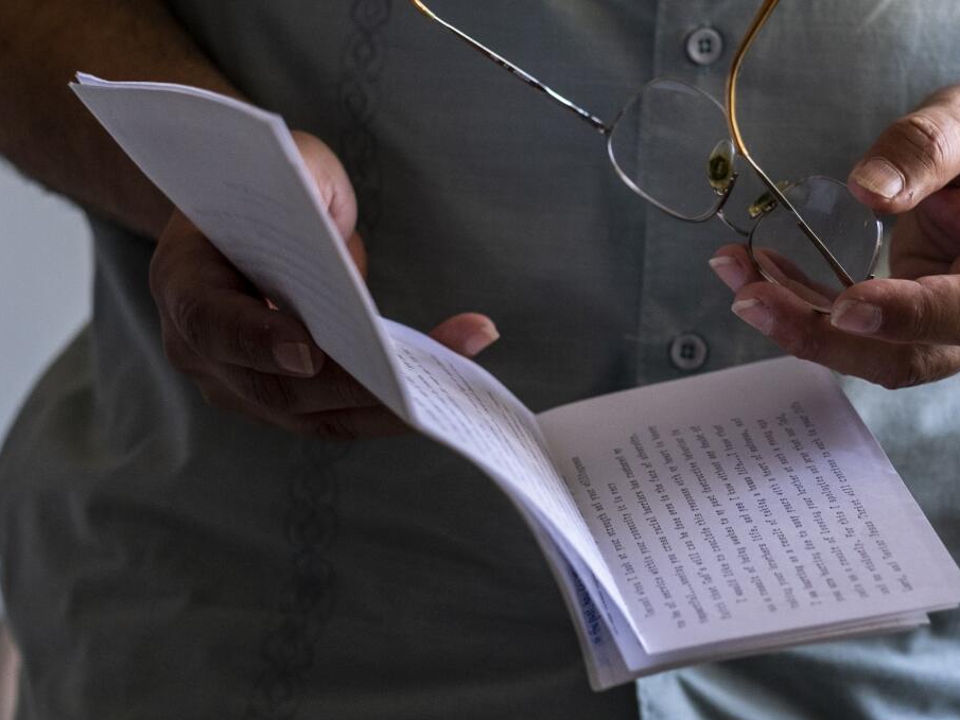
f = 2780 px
1. what is distance of the wire-rimmed eyeglasses to the camera
[cm]
72.3 cm
